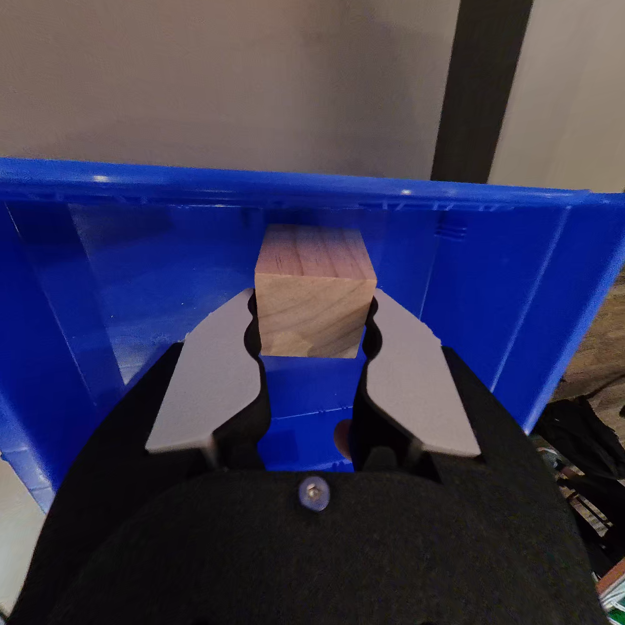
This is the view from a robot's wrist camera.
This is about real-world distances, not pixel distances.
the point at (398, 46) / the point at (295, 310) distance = 16.1 cm.
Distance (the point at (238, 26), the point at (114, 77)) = 6.5 cm.
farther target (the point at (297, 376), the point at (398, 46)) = The point at (297, 376).
